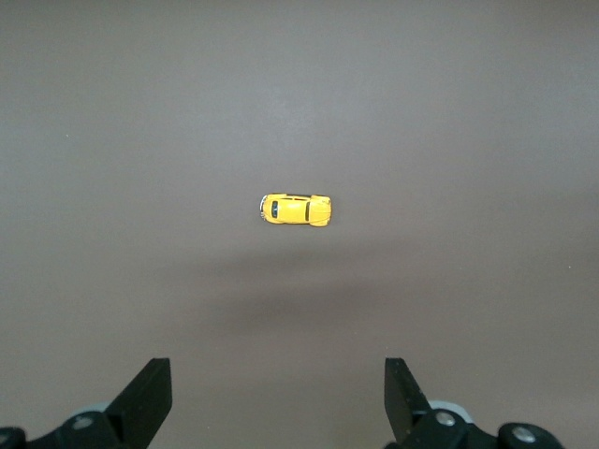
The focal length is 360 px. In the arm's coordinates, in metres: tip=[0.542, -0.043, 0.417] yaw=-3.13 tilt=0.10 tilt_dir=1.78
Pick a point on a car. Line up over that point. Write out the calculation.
Car: at (295, 210)
Spot straight below the gripper: (290, 222)
Error right in the picture ≈ 0.007 m
Error up in the picture ≈ 0.018 m
Picture right, in the arm's axes = (cos(yaw), sin(yaw)) = (cos(-3.13), sin(-3.13)) = (-1.000, -0.012)
Picture up, in the arm's axes = (-sin(yaw), cos(yaw)) = (0.012, -1.000)
Move = error right * picture right + error up * picture up = 0.007 * (-1.000, -0.012) + 0.018 * (0.012, -1.000) = (-0.007, -0.018) m
New position = tip + move = (0.542, -0.043) + (-0.007, -0.018) = (0.535, -0.061) m
Distance to move = sqrt((-0.007)^2 + (-0.018)^2) = 0.019 m
Already lined up (within 0.02 m)? 0.019 < 0.02, so yes
